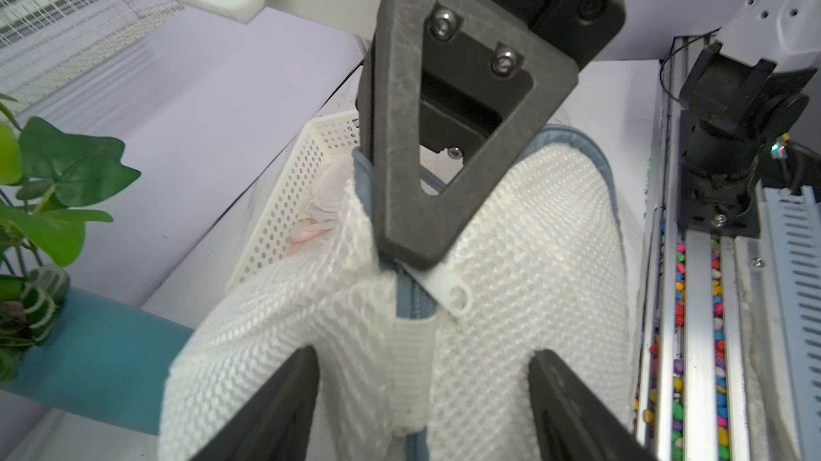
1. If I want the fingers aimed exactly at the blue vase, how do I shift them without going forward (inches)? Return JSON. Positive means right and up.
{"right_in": -11, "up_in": -6}
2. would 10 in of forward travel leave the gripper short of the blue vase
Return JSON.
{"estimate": false}
